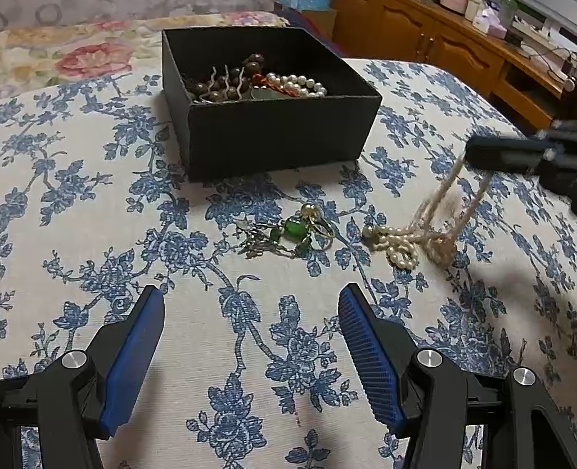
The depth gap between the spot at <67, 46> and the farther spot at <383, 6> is 53.2 centimetres.
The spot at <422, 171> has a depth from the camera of 26.4 centimetres.
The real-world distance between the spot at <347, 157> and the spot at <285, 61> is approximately 11.9 centimetres.
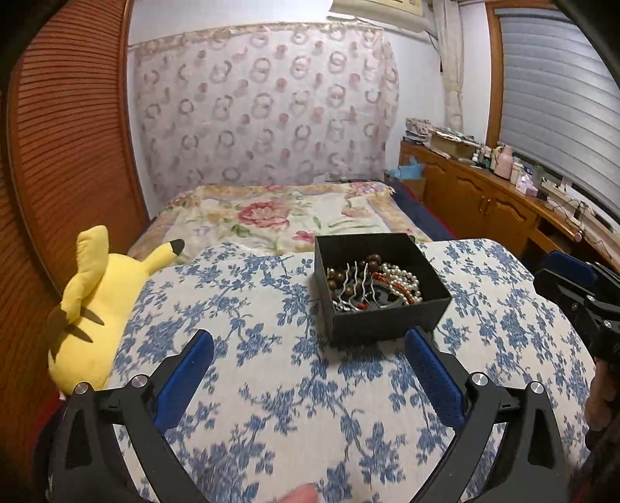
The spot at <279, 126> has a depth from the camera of 175.2 centimetres.
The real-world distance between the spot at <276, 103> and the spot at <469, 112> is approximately 167.9 centimetres.
